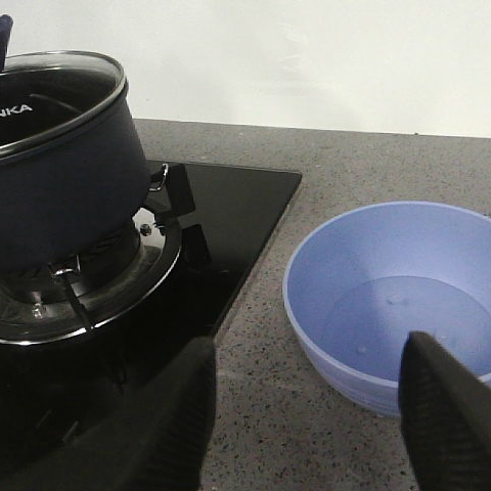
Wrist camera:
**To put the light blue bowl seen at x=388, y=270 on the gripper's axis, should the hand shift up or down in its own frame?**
down

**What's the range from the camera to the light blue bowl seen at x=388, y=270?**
14.2 inches

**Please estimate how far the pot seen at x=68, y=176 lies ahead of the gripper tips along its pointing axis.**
8.1 inches

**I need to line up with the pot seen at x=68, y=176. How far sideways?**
left: 5.8 inches

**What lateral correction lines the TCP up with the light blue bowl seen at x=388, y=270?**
right: 2.2 inches

